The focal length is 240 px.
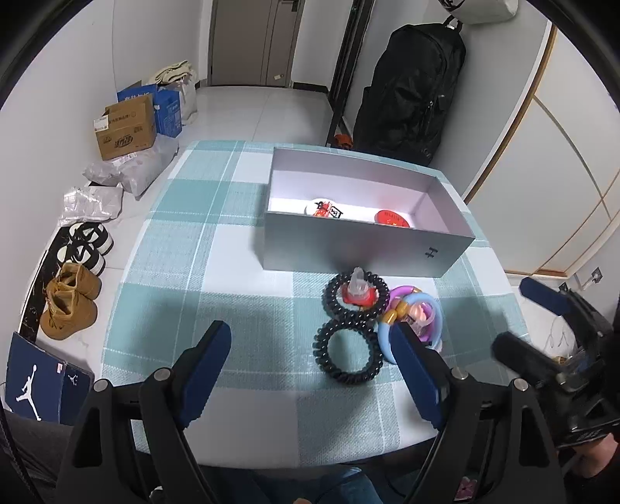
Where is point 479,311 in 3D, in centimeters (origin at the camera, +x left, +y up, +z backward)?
(-18.2, -5.1, -20.4)

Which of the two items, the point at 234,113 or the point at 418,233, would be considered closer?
the point at 418,233

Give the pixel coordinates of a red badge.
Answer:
(391, 219)

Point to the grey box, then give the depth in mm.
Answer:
[368, 248], 182 mm

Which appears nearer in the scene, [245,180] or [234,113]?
[245,180]

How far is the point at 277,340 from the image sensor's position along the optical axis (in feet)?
0.530

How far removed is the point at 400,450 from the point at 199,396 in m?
0.150

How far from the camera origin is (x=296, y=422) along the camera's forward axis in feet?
0.422

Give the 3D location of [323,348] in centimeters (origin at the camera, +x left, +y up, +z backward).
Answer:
(-1.0, -5.8, -15.7)

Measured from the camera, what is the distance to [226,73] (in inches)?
66.33

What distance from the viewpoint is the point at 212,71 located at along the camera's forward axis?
5.355 feet

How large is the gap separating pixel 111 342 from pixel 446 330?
0.928ft

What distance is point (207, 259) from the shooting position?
0.189 metres

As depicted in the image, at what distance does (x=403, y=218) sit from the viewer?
26.0 centimetres

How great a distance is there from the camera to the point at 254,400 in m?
0.133

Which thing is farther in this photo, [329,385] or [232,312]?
[232,312]

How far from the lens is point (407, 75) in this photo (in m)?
0.348

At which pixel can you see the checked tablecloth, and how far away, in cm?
(217, 279), 18.1 cm

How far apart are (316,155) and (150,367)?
0.229m

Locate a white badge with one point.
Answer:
(324, 209)

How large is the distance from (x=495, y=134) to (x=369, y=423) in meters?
0.501
